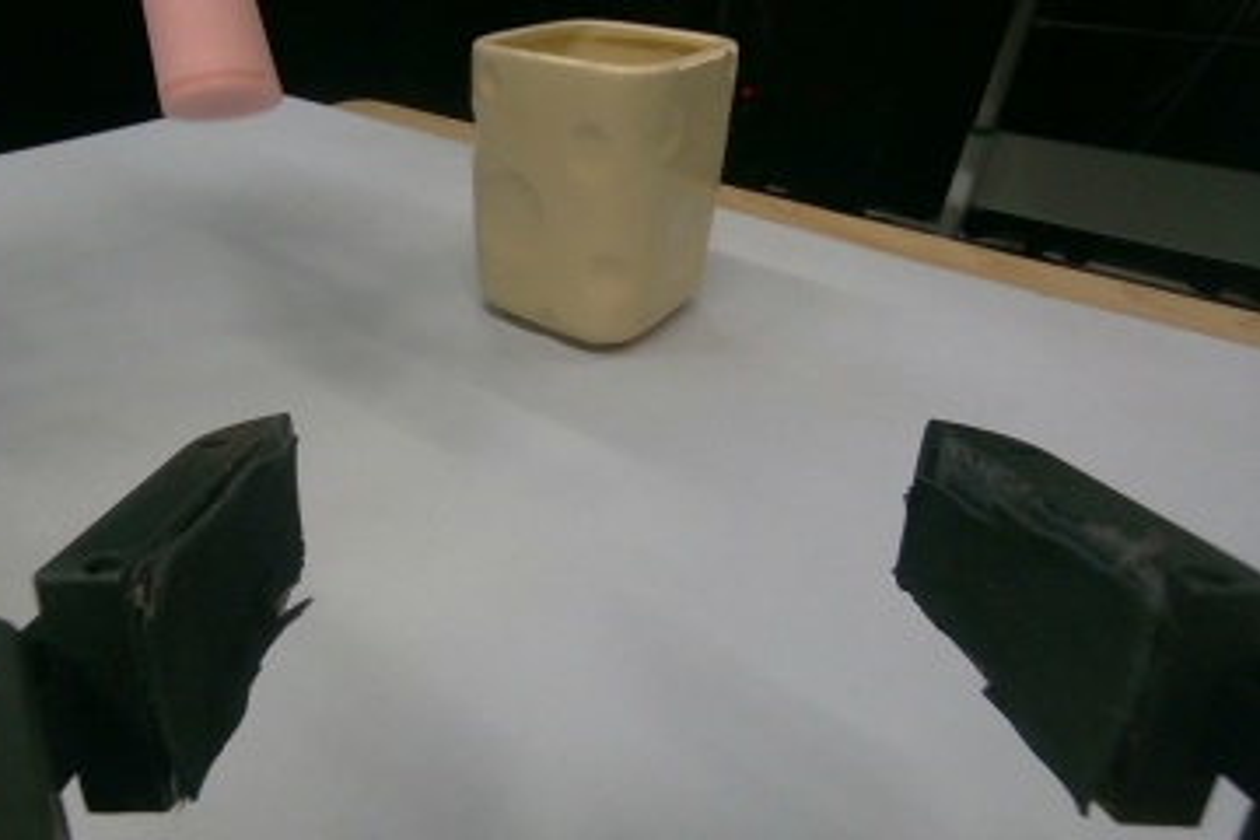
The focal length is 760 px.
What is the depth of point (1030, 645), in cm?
7.3
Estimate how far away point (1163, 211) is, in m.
1.35
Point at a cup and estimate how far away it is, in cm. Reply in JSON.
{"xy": [600, 92], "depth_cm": 25.4}
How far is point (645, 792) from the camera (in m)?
0.17
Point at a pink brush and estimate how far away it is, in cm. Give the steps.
Position in the image: (208, 40)
Edge pixels: (155, 59), (271, 59)
Span in pixels = 271 - 155 = 116 px
Actual span ≈ 3.1 cm
Distance = focal length × actual span / span in pixels = 760 × 3.1 / 116 = 20.3 cm
